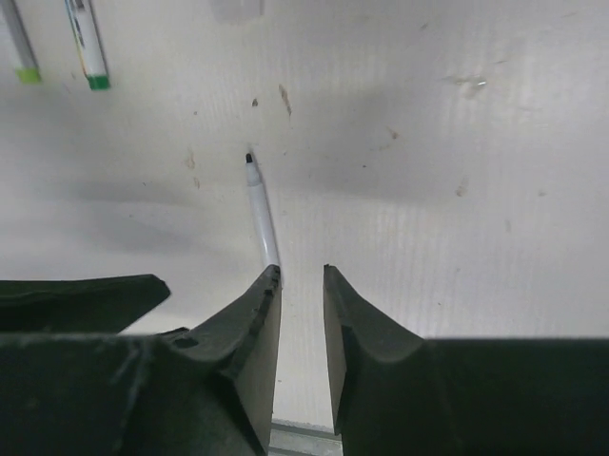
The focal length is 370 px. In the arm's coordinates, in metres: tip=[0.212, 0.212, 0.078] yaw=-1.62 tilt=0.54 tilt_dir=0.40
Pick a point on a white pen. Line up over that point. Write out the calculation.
White pen: pixel (259, 203)
Where the gripper would land: (331, 218)
Gap right in the picture ≈ -0.042 m
Gap up in the picture ≈ 0.006 m
Picture right, in the arm's axes = (cos(yaw), sin(yaw)) = (cos(-1.62), sin(-1.62)) = (-0.049, -0.999)
Picture up, in the arm's axes = (-sin(yaw), cos(yaw)) = (0.999, -0.049)
Move = gap right × picture right + gap up × picture up = -0.042 × (-0.049, -0.999) + 0.006 × (0.999, -0.049) = (0.008, 0.042) m
New position = tip + move = (0.212, 0.212) + (0.008, 0.042) = (0.220, 0.254) m
Distance to move = √(0.008² + 0.042²) = 0.043 m
Lined up already (within 0.02 m)? 0.043 ≥ 0.02, so no
